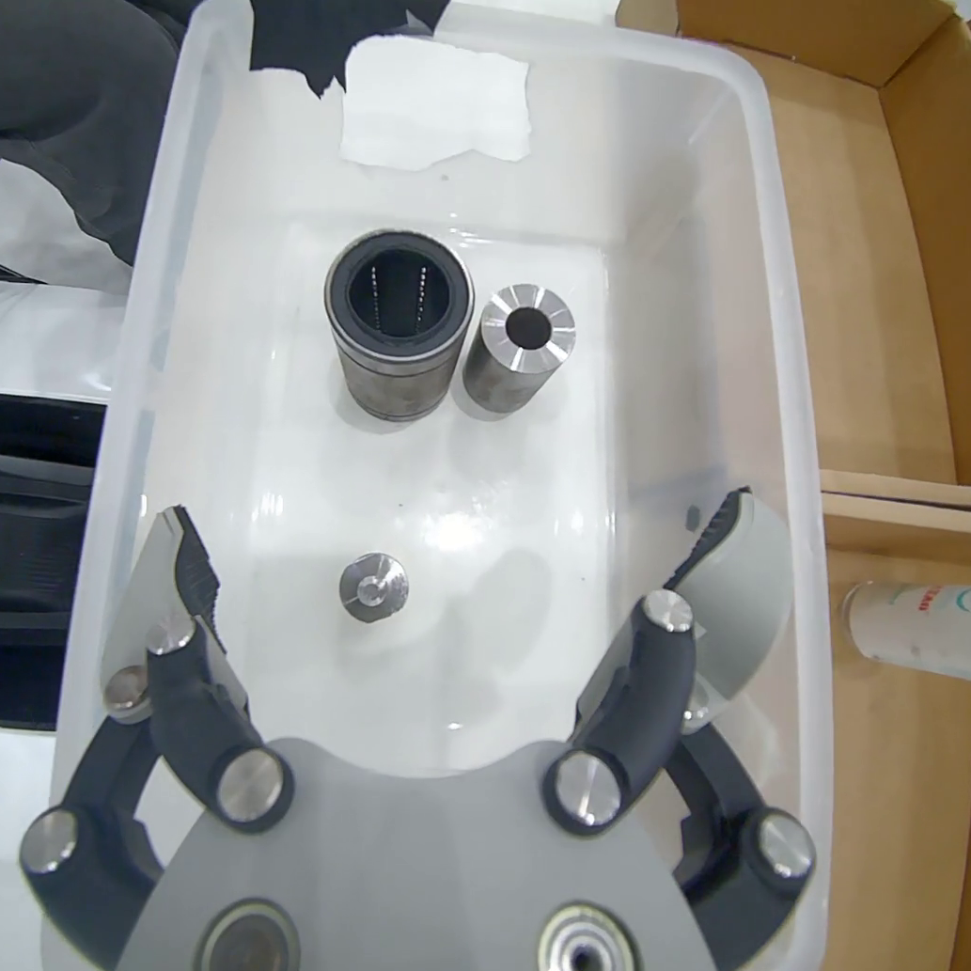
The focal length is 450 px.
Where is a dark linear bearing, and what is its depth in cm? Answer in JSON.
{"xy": [399, 320], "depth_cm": 18.5}
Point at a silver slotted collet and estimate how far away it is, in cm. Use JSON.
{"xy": [519, 347], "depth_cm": 17.5}
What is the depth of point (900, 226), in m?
0.262
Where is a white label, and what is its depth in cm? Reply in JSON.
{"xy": [434, 108], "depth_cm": 17.2}
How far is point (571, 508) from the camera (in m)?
0.220
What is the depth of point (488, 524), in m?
0.215
